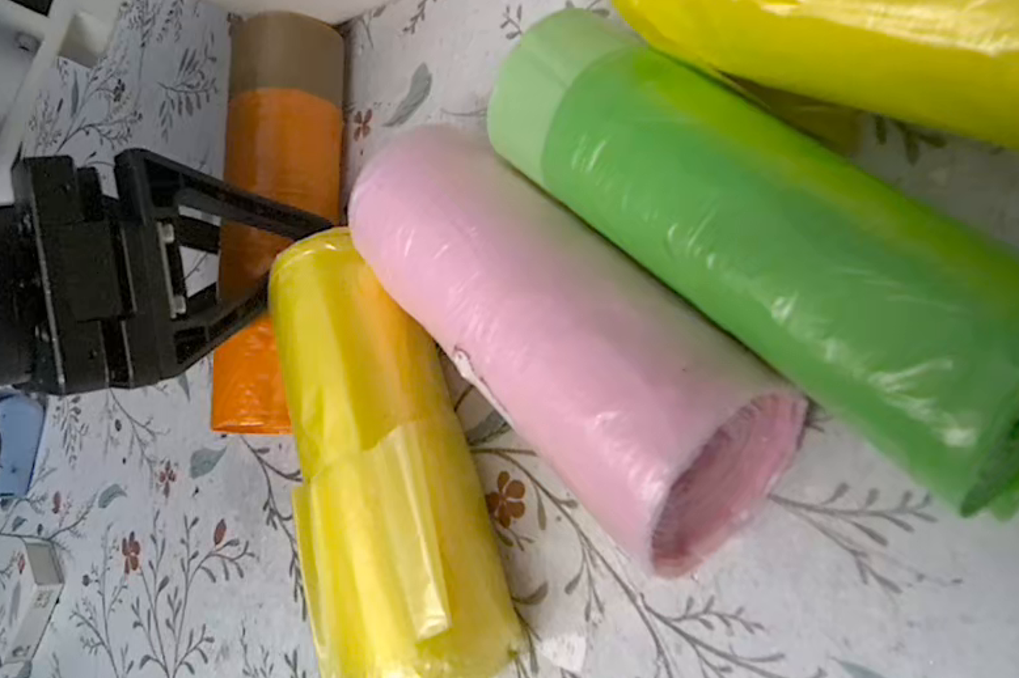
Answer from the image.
**Question:** If the photo is flipped horizontally, on which side of the pink roll at (x=659, y=419) would the green roll at (x=956, y=354) appear: right or left?
**Answer:** left

**Question:** Poking the pink roll at (x=659, y=419) so it drifts away from the green roll at (x=956, y=354): right or left side, as the camera sees it?
**Answer:** right

